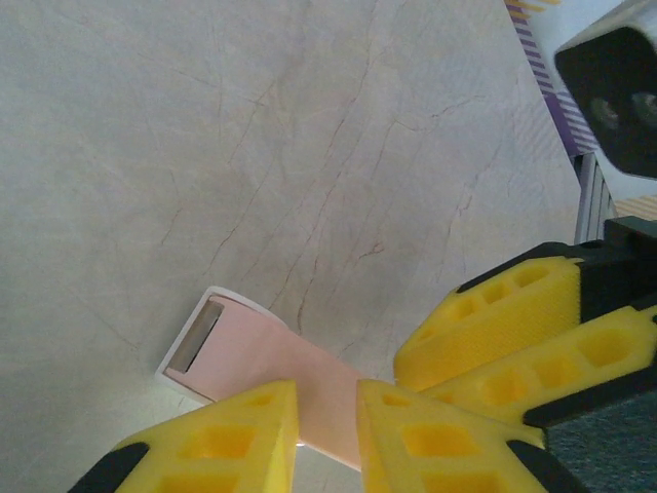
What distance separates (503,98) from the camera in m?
0.292

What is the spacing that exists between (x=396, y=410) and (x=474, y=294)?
7.2 centimetres

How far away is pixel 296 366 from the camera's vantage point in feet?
0.322

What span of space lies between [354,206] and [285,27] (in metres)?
0.074

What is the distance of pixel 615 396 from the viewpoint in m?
0.074

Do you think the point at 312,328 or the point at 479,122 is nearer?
the point at 312,328

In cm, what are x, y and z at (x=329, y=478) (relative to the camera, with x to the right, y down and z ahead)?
(0.2, 8.5, 14.7)

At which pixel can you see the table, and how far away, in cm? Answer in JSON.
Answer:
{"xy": [308, 134], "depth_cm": 15.5}

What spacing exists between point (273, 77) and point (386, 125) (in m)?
0.066

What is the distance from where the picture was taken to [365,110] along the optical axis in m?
0.180

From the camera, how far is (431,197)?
212mm

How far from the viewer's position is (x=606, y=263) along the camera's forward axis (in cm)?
11.4

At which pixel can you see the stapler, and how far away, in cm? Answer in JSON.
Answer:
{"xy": [241, 355], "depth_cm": 9.4}

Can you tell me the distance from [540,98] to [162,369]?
37.3cm

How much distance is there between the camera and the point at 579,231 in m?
0.399

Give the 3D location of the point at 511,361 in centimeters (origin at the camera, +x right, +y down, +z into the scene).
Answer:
(4.5, 2.7, 9.6)

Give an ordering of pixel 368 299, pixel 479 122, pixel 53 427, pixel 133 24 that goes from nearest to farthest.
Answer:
pixel 53 427 → pixel 133 24 → pixel 368 299 → pixel 479 122

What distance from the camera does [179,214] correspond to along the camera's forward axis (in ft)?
0.384

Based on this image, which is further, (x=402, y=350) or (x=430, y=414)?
(x=402, y=350)
